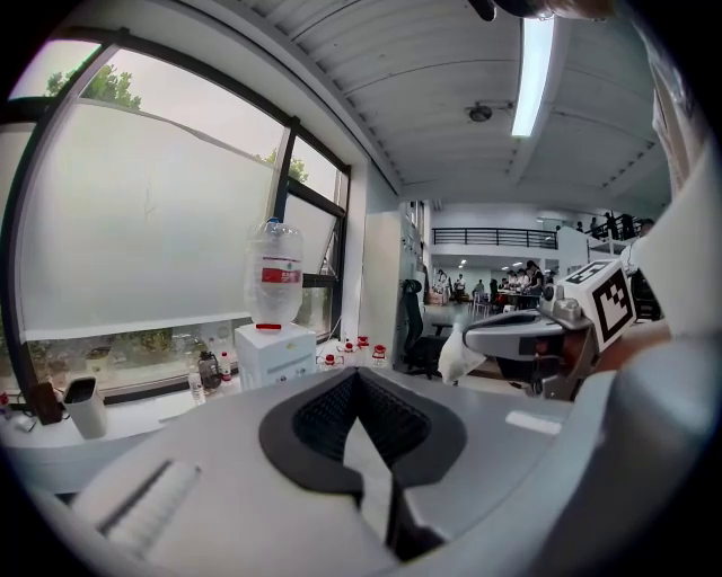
1. What's the depth of the white scrap @ 456,358 in this frame? A rough figure will do.
0.2m
2. In terms of distance to the camera, which is greater: the spot at pixel 467,153 or the spot at pixel 280,319?
the spot at pixel 467,153
3. How far off is the spot at pixel 390,336 from whoever took this picture? A rough figure will do.
1.7m
4. Depth of the spot at pixel 421,188 from the viewer? A rough figure will do.
2.7m
5. What is the distance between the camera and the spot at pixel 380,323? A rough figure will do.
1.7m
